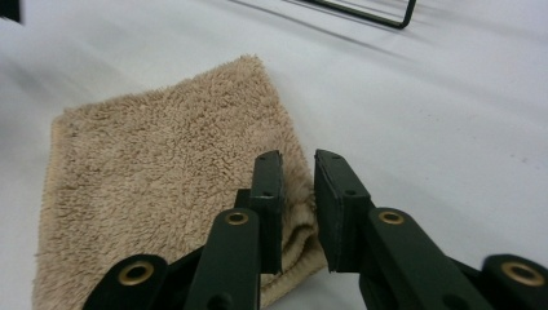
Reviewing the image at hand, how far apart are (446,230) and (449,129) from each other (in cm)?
5.6

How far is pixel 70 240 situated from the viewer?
0.110 m

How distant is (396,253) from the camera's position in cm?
5.6

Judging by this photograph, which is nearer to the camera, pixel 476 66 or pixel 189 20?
pixel 476 66

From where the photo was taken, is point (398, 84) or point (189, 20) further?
point (189, 20)

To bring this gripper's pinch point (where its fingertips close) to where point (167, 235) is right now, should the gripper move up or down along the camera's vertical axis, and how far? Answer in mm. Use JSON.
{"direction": "down", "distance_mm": 23}

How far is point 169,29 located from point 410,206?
0.224 metres

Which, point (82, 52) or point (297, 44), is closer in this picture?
point (297, 44)

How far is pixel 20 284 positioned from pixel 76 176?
5.6cm

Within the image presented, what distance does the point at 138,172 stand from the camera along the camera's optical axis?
0.137m

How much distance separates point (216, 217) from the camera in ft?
0.223

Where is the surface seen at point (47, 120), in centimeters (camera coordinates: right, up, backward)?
(-15.8, 2.4, -19.5)

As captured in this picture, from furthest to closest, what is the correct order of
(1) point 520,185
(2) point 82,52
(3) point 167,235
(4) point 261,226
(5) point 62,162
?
(2) point 82,52, (5) point 62,162, (1) point 520,185, (3) point 167,235, (4) point 261,226

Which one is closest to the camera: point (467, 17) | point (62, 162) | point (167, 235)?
point (167, 235)

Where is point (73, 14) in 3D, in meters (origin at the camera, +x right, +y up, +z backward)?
(-0.196, 0.137, -0.272)

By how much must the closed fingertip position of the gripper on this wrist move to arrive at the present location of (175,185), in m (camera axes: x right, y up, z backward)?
(-0.053, -0.007, -0.013)

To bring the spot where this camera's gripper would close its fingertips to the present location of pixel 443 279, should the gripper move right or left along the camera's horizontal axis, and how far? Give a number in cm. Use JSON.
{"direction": "right", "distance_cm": 2.1}

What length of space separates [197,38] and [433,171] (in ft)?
0.629

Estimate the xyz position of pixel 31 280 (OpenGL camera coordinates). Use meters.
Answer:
(-0.116, -0.061, -0.134)

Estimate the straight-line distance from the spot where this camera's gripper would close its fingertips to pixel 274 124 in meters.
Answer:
0.034

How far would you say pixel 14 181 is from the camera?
16.9cm

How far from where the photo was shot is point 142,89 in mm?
198

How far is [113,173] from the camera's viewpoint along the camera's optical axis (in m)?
0.139

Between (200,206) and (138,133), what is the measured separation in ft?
0.249

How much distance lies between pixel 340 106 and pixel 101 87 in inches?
6.81

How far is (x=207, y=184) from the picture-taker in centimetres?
12.2

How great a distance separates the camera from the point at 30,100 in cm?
21.0
